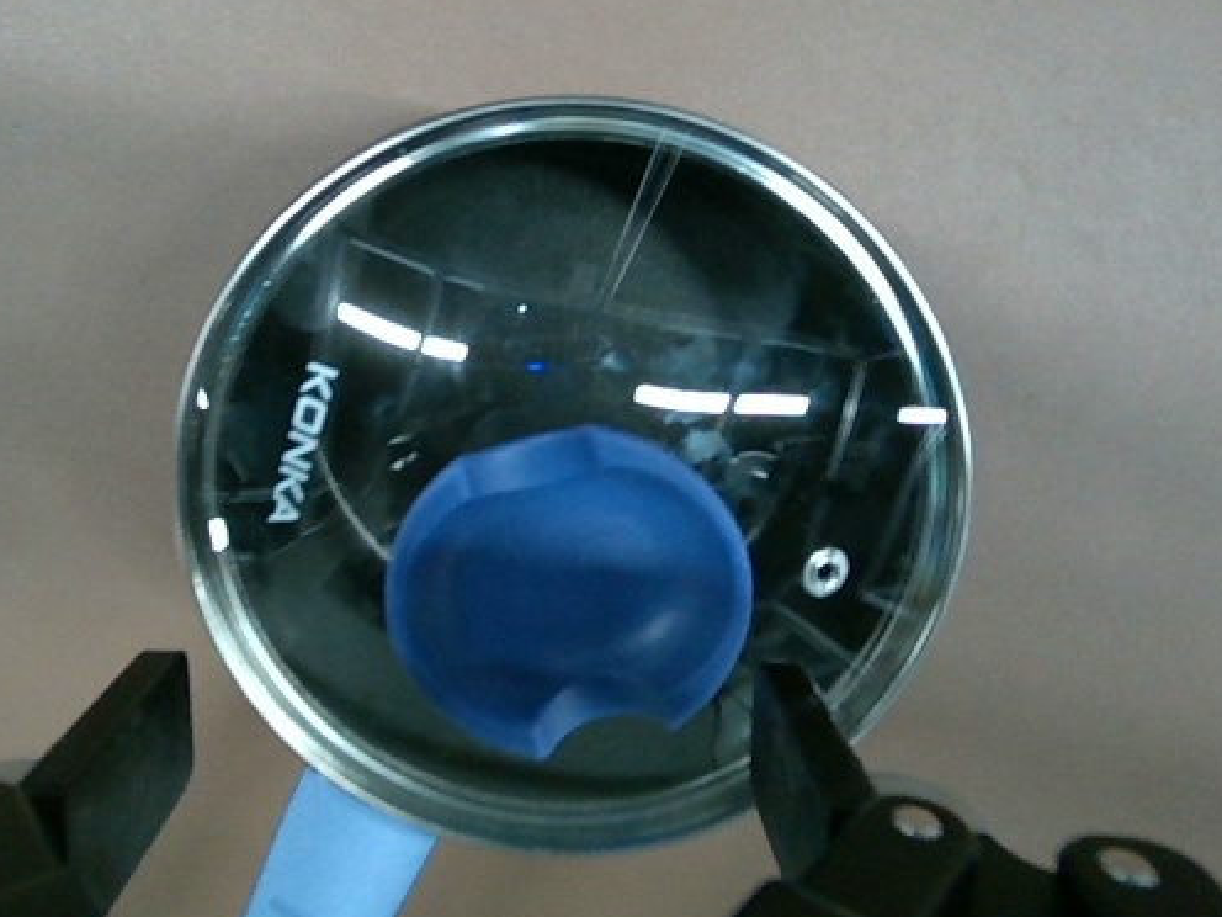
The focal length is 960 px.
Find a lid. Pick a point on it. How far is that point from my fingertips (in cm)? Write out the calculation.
Where the fingertips would meet: at (472, 714), depth ≈ 16.4 cm
Lid: at (516, 269), depth ≈ 24.7 cm
Forward = object depth - fingertip depth = 24.7 - 16.4 = 8.3 cm
Right of the fingertips ≈ 0.6 cm
Down from the fingertips ≈ -8.4 cm
Distance = sqrt(forward^2 + right^2 + down^2) = sqrt(8.3^2 + 0.6^2 + (-8.4)^2) = 11.8 cm
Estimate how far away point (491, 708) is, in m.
0.160
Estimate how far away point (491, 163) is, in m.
0.227
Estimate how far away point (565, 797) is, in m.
0.226
